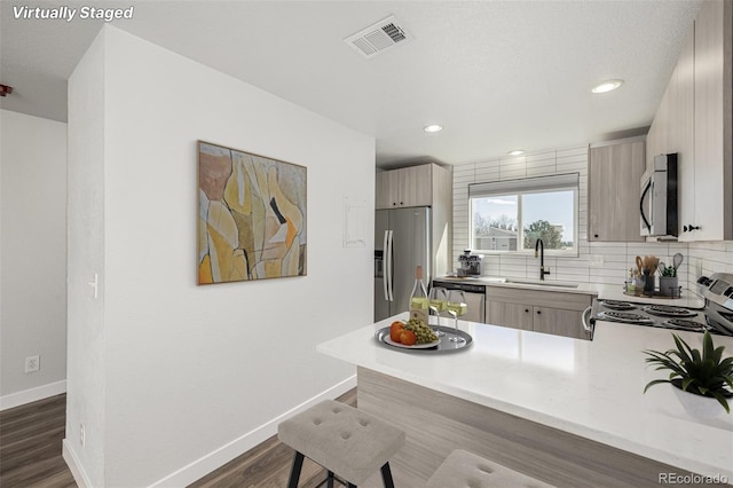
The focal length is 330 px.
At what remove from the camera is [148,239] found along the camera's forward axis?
1.75 metres

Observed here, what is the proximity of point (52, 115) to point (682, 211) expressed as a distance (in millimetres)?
4469

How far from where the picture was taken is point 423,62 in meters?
1.94

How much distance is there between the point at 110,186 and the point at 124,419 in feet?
3.86

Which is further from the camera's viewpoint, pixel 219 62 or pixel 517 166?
pixel 517 166

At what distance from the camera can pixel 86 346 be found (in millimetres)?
1815

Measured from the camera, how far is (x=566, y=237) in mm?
3766

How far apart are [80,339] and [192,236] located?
0.87 metres

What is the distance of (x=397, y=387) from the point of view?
1541 millimetres

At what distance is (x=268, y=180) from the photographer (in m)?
2.31

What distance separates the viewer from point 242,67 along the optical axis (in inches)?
79.0

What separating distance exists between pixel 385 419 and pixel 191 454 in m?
1.22

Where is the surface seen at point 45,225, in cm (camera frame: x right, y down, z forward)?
(-281, -17, 287)

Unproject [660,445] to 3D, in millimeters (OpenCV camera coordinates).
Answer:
(677, 463, 756)

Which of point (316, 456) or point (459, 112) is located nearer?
point (316, 456)

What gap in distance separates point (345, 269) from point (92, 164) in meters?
1.94

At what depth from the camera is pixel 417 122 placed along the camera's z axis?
2.94m

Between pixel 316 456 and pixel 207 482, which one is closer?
pixel 316 456

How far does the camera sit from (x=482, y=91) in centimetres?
230

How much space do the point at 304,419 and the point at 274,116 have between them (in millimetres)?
2026

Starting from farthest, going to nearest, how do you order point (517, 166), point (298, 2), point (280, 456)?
point (517, 166) > point (280, 456) > point (298, 2)

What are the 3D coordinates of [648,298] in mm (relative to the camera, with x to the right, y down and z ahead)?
(2201, 424, 2557)

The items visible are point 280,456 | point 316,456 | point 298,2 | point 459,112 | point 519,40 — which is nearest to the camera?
point 316,456
